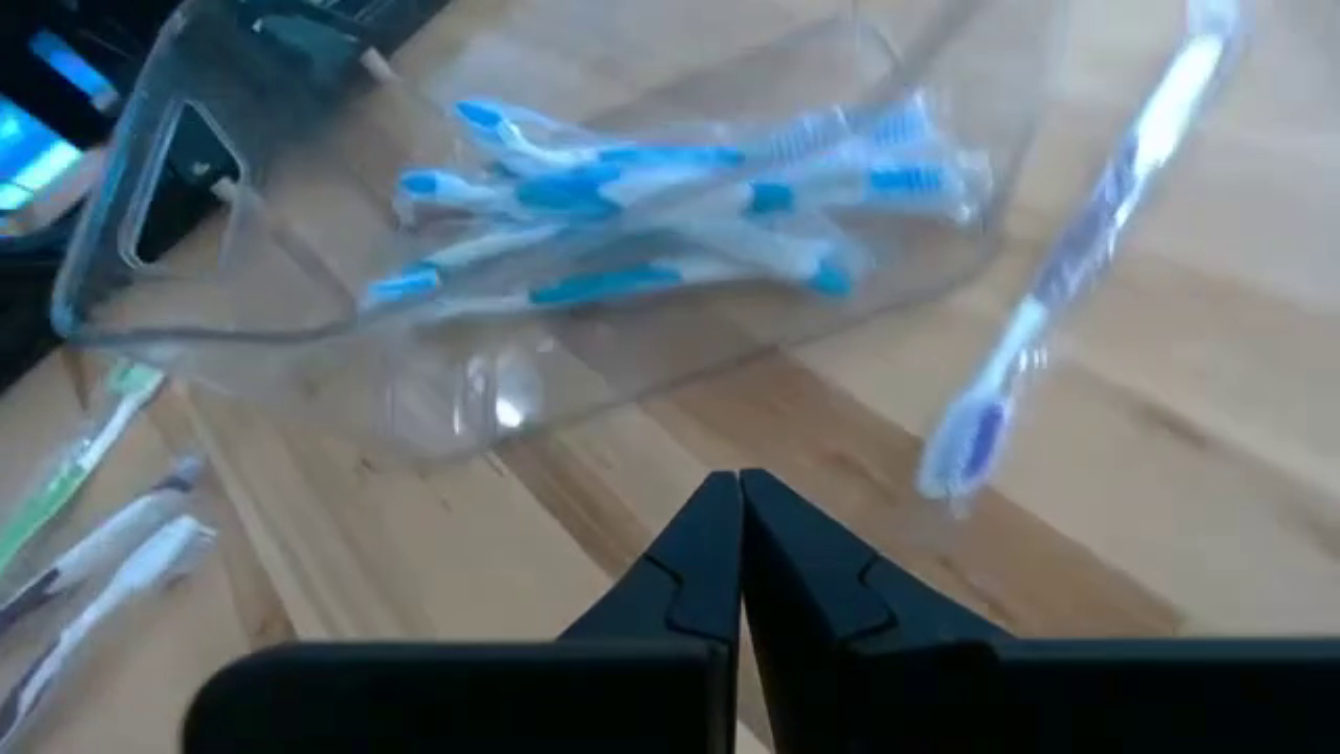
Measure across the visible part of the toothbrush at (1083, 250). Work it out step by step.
Real size: about 1.6 cm
Endpoints: (1059, 236), (1108, 265)
Size in the image = sqrt((1108 - 1059)^2 + (265 - 236)^2) = 57 px
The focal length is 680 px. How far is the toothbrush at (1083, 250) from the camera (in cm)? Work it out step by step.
Depth = focal length * real size / size in the image = 680 * 1.6 / 57 = 19.1 cm
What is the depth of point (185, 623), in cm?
24.0
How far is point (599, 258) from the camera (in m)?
0.238
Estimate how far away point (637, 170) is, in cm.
21.9
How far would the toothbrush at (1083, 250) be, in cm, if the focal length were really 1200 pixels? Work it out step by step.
Depth = focal length * real size / size in the image = 1200 * 1.6 / 57 = 33.7 cm
